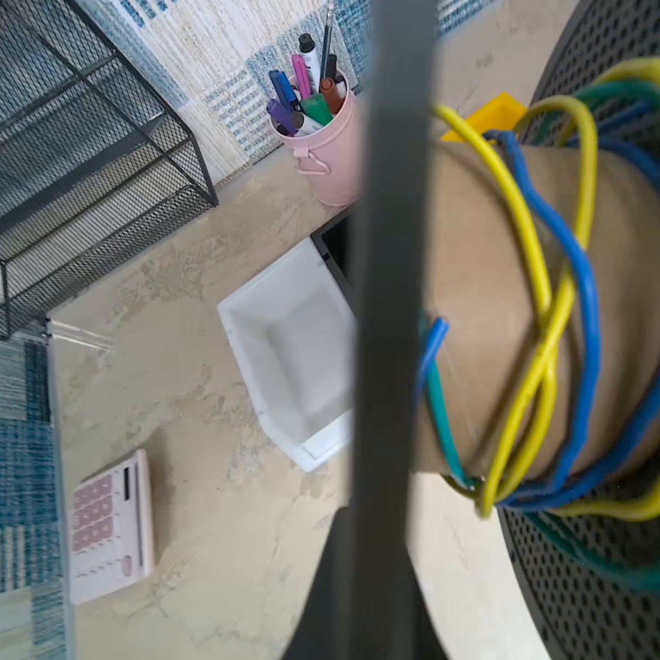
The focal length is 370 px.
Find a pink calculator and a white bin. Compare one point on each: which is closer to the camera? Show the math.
Pink calculator: at (113, 544), depth ≈ 40.4 cm
White bin: at (289, 322), depth ≈ 45.1 cm
Comparison: 40.4 < 45.1
Closer to the camera: pink calculator
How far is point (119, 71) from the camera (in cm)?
39.7
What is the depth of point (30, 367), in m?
0.59
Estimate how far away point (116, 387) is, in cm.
50.0
